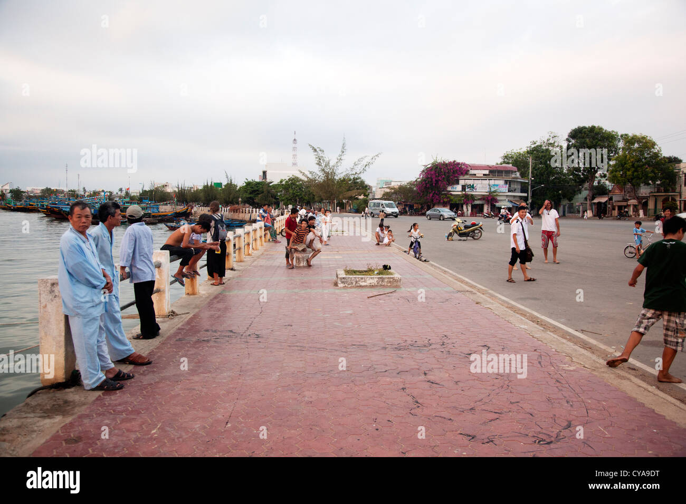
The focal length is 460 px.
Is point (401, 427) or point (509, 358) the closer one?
point (401, 427)

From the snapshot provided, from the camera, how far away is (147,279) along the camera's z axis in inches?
223

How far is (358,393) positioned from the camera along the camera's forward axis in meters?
4.22

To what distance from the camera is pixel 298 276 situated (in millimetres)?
11336

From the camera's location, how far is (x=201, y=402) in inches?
157

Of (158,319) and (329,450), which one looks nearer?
(329,450)

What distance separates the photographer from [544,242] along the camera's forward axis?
14055 millimetres

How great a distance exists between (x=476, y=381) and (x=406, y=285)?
18.2 feet

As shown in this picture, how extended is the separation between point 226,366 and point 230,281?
19.3 ft

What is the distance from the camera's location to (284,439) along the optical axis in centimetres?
334

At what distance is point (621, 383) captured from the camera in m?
4.57

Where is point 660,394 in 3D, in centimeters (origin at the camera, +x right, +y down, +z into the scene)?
(296, 133, 426)

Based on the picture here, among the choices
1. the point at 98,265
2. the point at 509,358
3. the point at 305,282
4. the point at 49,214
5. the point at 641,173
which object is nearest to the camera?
the point at 98,265

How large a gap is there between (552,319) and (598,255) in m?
10.2

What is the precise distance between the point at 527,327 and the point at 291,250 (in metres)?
7.61

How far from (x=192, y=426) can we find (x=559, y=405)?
3098 millimetres

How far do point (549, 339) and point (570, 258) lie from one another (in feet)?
33.6

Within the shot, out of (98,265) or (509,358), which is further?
(509,358)

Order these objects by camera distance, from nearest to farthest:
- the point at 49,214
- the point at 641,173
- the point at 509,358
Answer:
the point at 509,358
the point at 641,173
the point at 49,214

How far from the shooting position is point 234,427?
138 inches

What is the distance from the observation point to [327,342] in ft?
19.1

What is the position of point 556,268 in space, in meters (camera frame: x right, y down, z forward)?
(6.07, 0.46, 13.01)

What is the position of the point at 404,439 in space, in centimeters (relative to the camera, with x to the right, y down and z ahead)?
(45, 139, 338)
